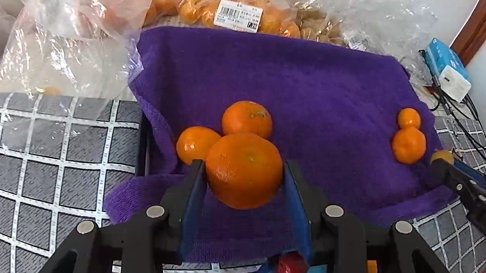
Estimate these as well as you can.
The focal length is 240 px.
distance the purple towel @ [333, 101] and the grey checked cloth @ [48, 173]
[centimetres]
~29.5 centimetres

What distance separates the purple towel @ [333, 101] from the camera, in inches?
~10.3 inches

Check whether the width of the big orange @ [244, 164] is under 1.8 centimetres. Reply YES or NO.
NO

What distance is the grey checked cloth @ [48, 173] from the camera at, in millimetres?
~143 millimetres

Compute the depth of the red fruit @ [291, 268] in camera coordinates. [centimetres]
~13.5 centimetres

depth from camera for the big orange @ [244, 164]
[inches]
~4.2 inches

